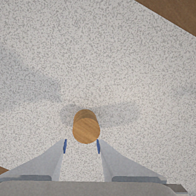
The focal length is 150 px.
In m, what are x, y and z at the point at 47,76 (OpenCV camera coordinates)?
(-0.071, -0.030, 0.197)

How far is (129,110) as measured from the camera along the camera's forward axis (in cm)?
22.2

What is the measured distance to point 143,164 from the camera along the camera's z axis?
0.244 meters

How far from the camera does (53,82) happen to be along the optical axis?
0.200 m

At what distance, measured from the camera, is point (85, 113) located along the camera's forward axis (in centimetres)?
19.3

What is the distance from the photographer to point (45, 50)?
0.190 m

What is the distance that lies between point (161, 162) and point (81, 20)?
243mm

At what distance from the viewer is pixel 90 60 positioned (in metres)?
0.201

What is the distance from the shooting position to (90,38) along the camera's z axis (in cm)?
19.5

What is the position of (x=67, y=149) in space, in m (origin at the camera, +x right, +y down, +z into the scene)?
(-0.049, 0.082, 0.223)

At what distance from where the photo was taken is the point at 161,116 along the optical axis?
0.230m

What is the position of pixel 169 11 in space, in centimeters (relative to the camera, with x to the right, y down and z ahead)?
(8.7, -10.7, 20.3)

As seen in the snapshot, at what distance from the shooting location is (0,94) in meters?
0.193
